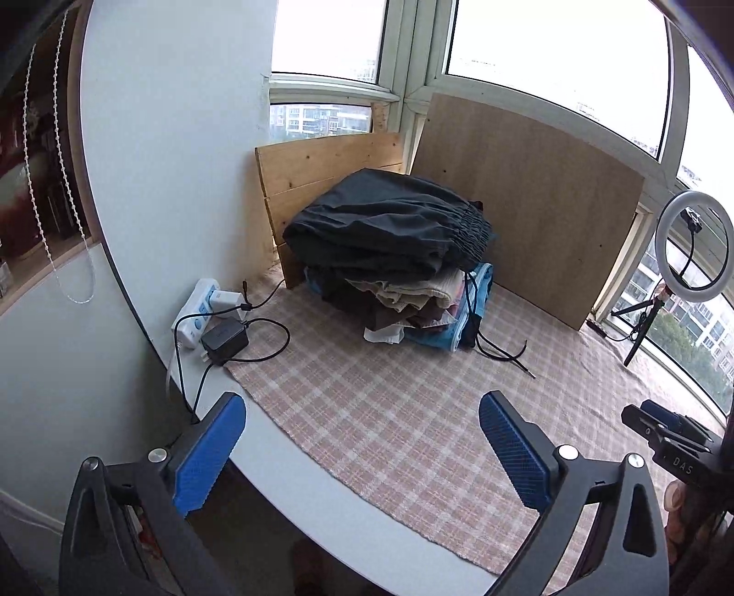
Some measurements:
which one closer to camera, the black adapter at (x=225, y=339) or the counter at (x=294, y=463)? the counter
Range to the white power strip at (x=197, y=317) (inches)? 15.6 inches
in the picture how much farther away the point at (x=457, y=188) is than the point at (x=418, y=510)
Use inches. 13.8 inches
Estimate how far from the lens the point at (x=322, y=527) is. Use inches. 9.5 inches
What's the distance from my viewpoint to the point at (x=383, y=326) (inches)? 15.9 inches
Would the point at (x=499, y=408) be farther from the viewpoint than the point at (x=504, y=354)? no
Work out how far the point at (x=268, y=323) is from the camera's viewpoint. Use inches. 18.2 inches
